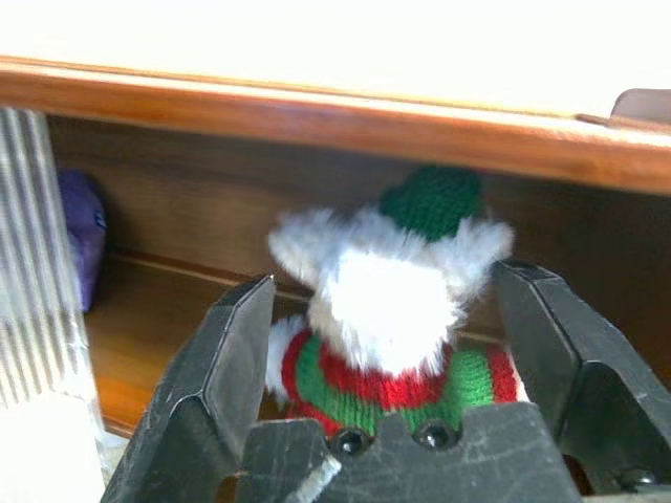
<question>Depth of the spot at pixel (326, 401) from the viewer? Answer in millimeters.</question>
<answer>174</answer>
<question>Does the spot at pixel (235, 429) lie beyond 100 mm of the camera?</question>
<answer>no</answer>
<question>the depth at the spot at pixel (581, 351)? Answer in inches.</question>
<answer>2.7</answer>
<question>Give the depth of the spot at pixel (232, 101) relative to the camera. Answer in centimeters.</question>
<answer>11.0</answer>
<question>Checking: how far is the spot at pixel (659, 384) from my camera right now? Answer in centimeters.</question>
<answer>6.4</answer>
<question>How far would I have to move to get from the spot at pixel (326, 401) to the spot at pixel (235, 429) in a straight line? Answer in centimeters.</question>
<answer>10.3</answer>
